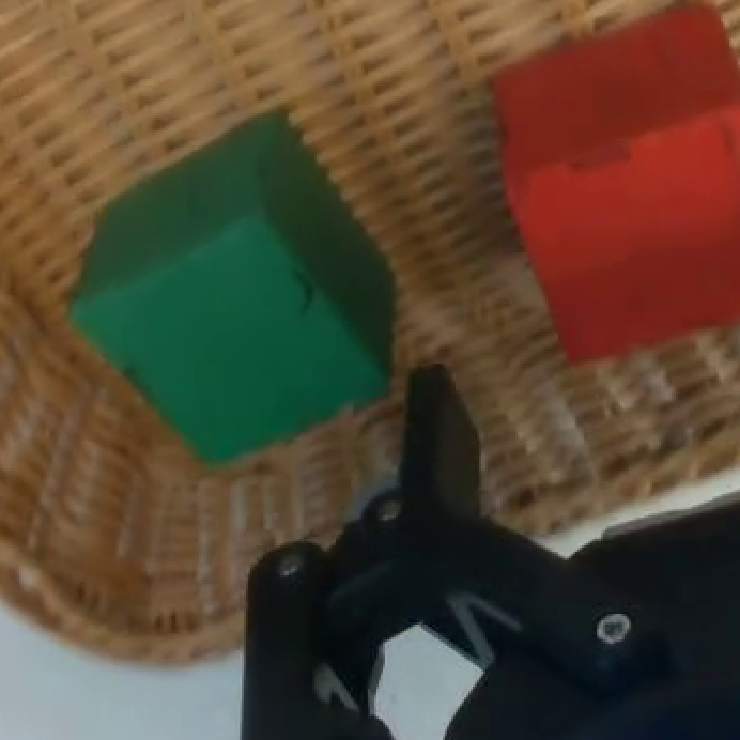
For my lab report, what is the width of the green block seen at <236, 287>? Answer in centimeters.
6
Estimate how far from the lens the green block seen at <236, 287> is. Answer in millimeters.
265
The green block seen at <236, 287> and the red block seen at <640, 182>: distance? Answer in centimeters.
8
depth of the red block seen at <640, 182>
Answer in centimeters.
26
